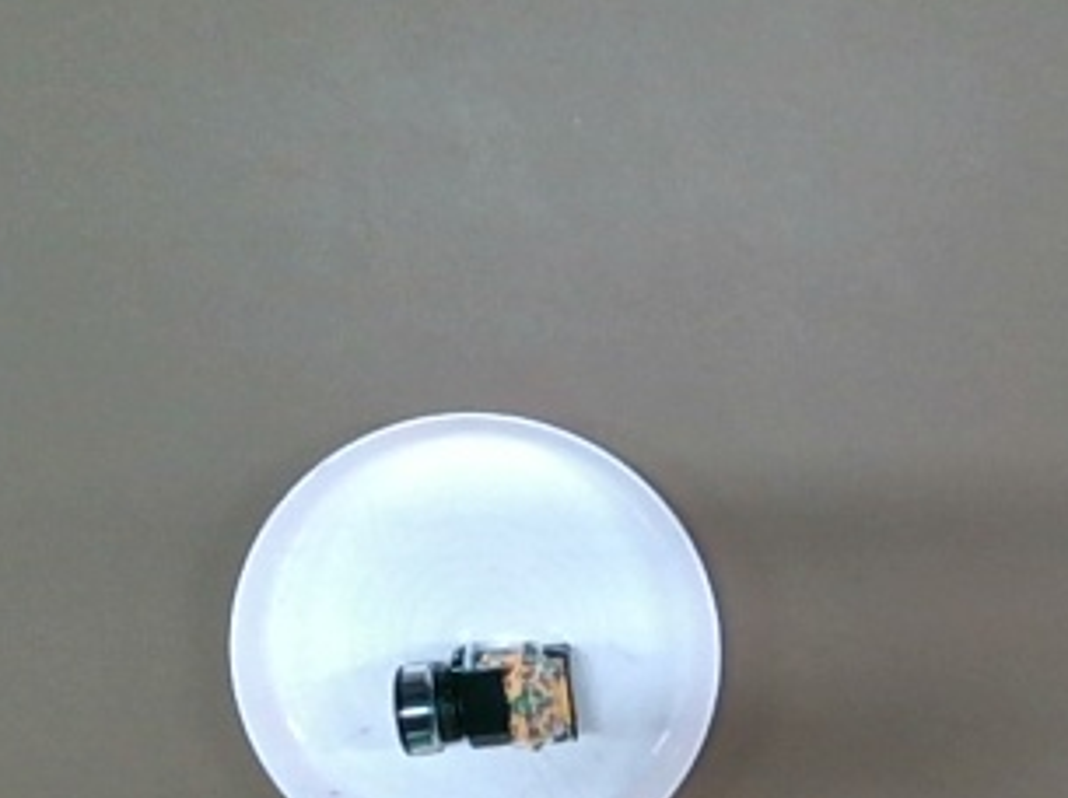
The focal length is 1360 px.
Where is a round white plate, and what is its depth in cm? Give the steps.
Pixel: (439, 533)
Edges: (232, 649), (719, 649)
Size in pixels = 719 − 232 = 487 px
True size ≈ 18.5 cm
Depth = focal length × true size / size in pixels = 1360 × 18.5 / 487 = 51.7 cm
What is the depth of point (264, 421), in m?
0.52
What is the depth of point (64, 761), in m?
0.53
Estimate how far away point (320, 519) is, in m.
0.51
